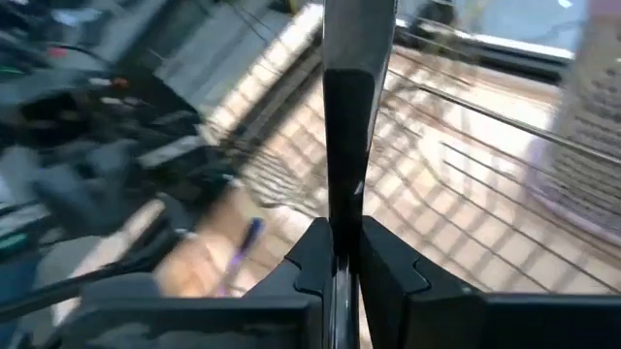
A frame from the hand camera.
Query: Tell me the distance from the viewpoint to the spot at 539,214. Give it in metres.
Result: ~0.271 m.
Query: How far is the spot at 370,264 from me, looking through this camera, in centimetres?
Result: ~8.0 cm.
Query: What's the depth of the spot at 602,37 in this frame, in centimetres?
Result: ~14.4 cm.
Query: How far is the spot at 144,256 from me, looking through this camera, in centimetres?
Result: ~47.2 cm.
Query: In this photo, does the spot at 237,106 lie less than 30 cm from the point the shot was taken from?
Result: No.
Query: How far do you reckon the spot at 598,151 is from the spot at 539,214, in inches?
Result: ~3.8 in.
